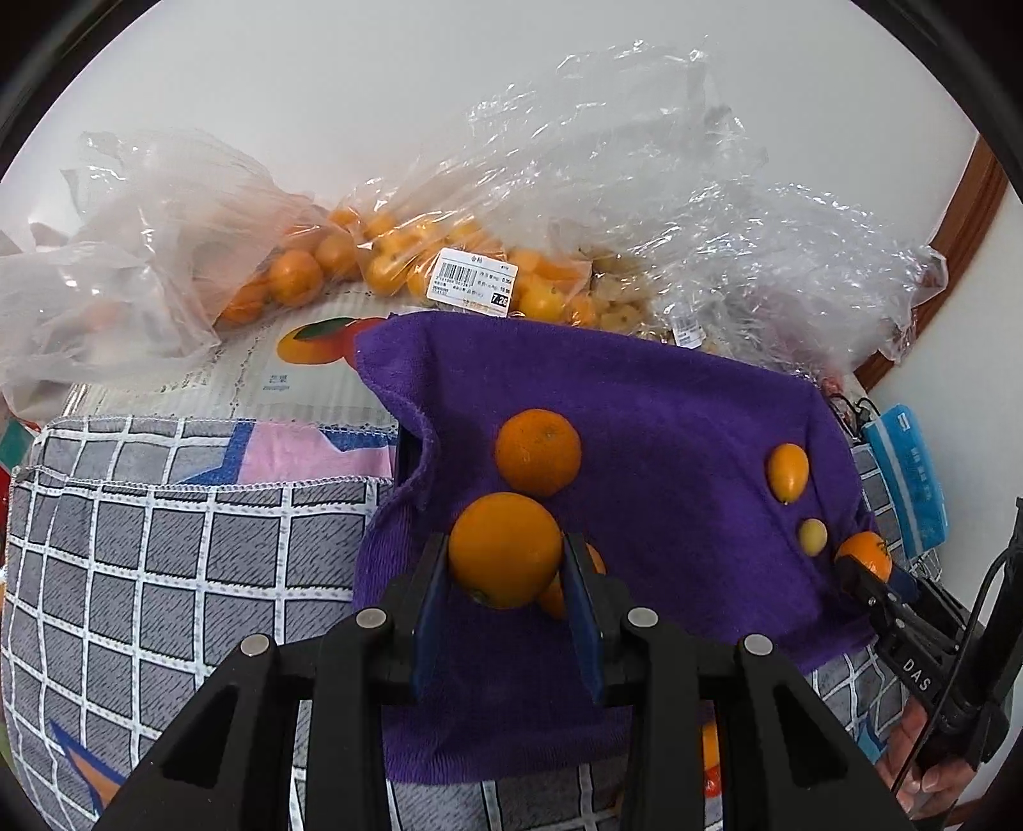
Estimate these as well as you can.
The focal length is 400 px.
In reality, the orange near x=506, y=541 is 3cm wide.
Ranking the yellow fruit near x=786, y=465 and the orange near x=506, y=541 by depth, the farther comes out as the yellow fruit.
The purple towel near x=669, y=495 has a depth from the camera of 21cm.
